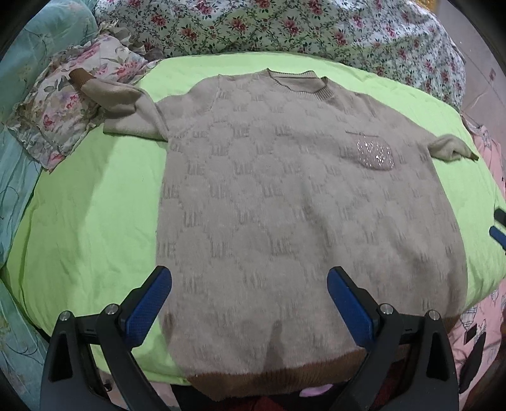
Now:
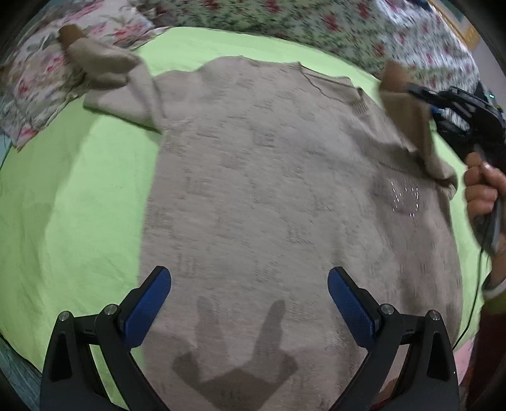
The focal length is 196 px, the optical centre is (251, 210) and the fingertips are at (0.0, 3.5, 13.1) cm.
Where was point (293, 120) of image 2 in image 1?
[264, 115]
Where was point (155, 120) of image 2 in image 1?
[161, 133]
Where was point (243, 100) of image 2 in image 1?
[225, 108]
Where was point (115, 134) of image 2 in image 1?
[133, 147]
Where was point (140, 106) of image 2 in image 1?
[149, 125]
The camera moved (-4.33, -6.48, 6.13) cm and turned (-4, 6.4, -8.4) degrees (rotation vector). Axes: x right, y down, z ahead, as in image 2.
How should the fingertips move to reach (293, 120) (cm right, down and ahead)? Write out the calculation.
Same point in image 1: (264, 115)
Lens distortion: small
With the camera's turn undone = (264, 115) rotated by (4, -6.4, 8.4) degrees = (257, 100)
Parallax in x = 257 − 293 = -36 px
Pixels from centre = 257 − 251 = 6 px
Depth = (focal length × move right − pixels from centre × move ahead) ÷ parallax = (196 × (-4.33) − 6 × 6.13) ÷ (-36) = (-848.68 − 36.78) ÷ (-36) = -885.46 ÷ (-36) = 24.6 cm
Right of the camera ≈ 5.8 cm
Down from the camera ≈ -12.4 cm
From the fingertips = (right, down, depth) − fingertips = (5.8, -12.4, 24.6) − (0.0, 3.5, 13.1) = (5.8, -15.9, 11.5) cm
Between the fingers? no
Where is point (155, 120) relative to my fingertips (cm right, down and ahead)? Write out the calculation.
Same point in image 1: (161, 133)
Lens distortion: too large to triangulate
Estimated depth ≈ 20.6 cm
Right of the camera ≈ -12.1 cm
Down from the camera ≈ -11.4 cm
From the fingertips = (right, down, depth) − fingertips = (-12.1, -11.4, 20.6) − (0.0, 3.5, 13.1) = (-12.1, -14.9, 7.5) cm
Between the fingers? no
